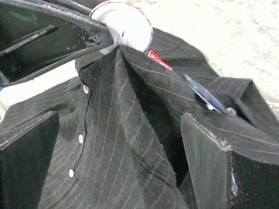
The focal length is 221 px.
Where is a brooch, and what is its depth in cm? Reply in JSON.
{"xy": [124, 22], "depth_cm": 13.7}
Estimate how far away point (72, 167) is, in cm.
35.1
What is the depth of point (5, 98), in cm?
51.0
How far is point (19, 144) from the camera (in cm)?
9.6
